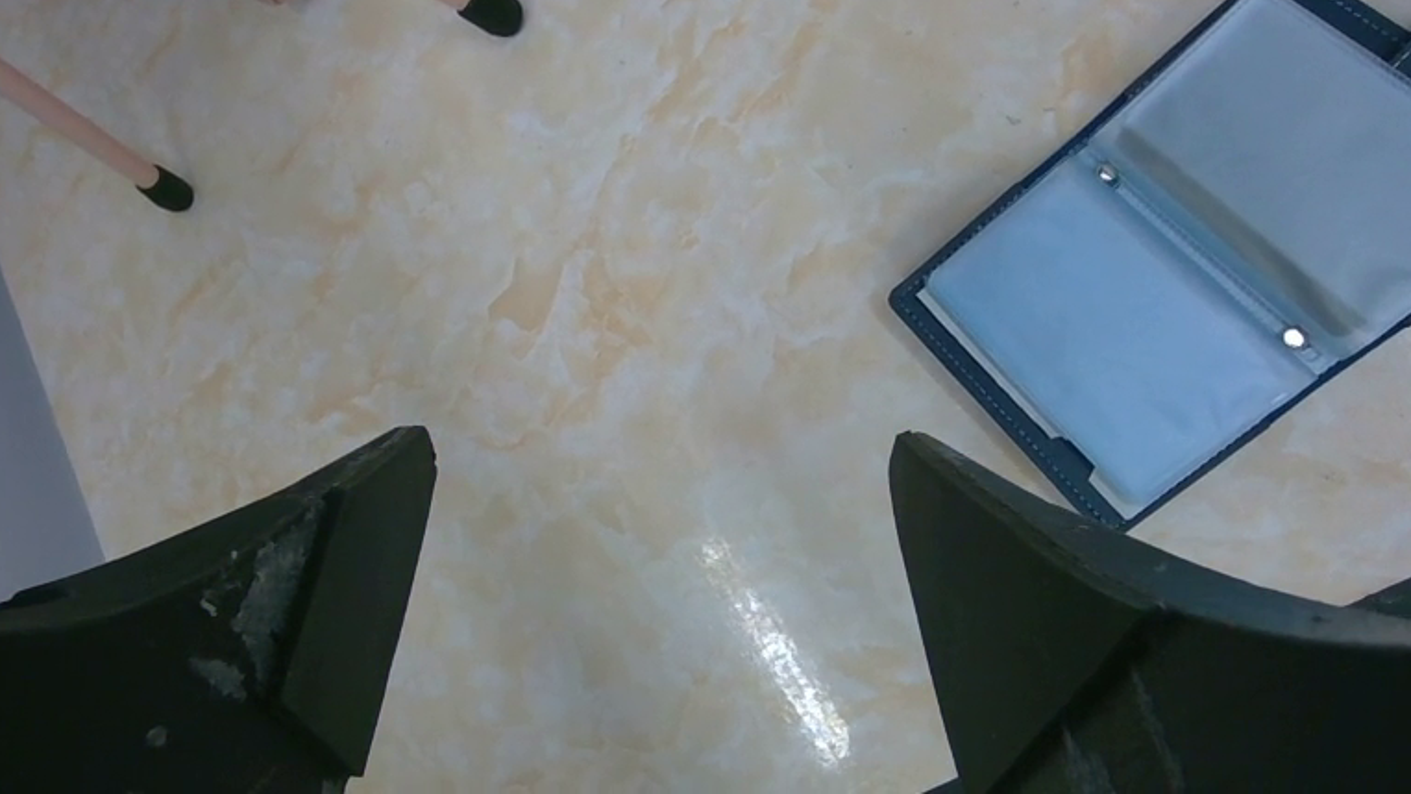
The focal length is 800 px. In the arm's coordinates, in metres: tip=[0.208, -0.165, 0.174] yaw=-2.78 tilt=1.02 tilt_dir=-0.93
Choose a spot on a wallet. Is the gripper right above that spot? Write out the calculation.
Wallet: pixel (1182, 260)
Where the gripper would land: (834, 436)
Error right in the picture: about 0.110 m
Error up in the picture: about 0.054 m
Picture right, in the arm's axes = (cos(yaw), sin(yaw)) = (cos(-2.78), sin(-2.78)) = (-0.935, -0.354)
Picture up, in the arm's axes = (-sin(yaw), cos(yaw)) = (0.354, -0.935)
Move = error right * picture right + error up * picture up = 0.110 * (-0.935, -0.354) + 0.054 * (0.354, -0.935) = (-0.084, -0.089) m
Goal = tip + move = (0.208, -0.165) + (-0.084, -0.089) = (0.124, -0.254) m
Length of the move = sqrt((-0.084)^2 + (-0.089)^2) = 0.122 m
Lined up (within 0.02 m)? 0.122 >= 0.02, so no
